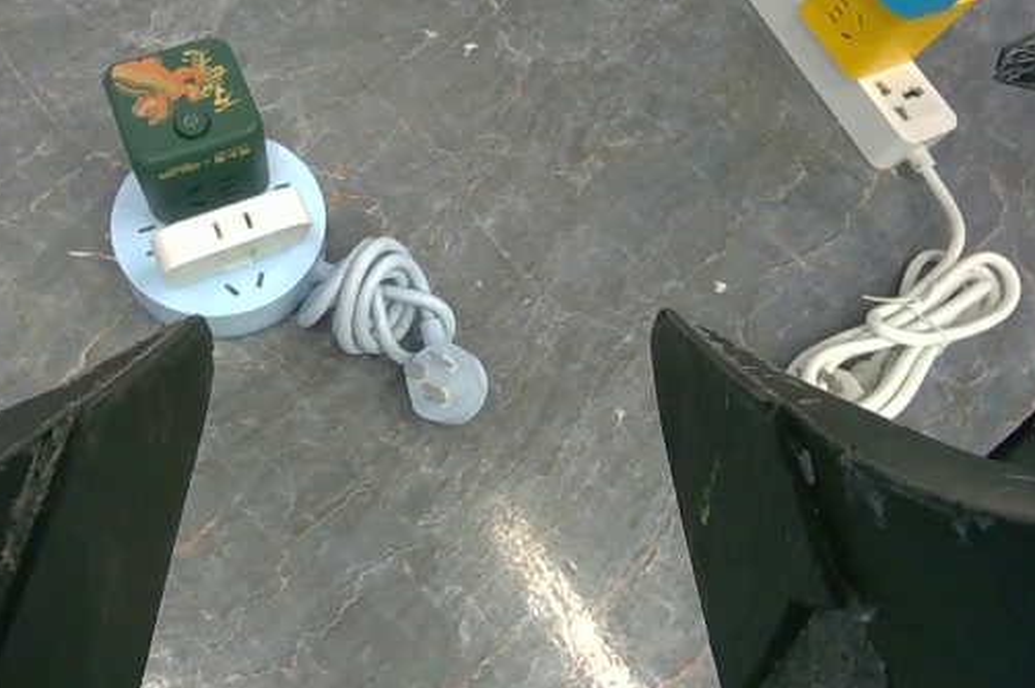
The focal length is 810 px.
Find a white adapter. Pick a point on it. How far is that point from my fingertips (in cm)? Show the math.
Where the fingertips would meet: pixel (431, 333), depth ≈ 14.9 cm
White adapter: pixel (211, 244), depth ≈ 31.9 cm
Ahead = object depth − fingertip depth = 31.9 − 14.9 = 17.0 cm
Right of the fingertips ≈ -8.9 cm
Down from the fingertips ≈ -1.4 cm
Total distance = √(ahead² + right² + down²) = √(17.0² + (-8.9)² + (-1.4)²) = 19.2 cm
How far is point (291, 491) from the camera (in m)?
0.363
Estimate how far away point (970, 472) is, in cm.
7.8
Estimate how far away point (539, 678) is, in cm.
34.7
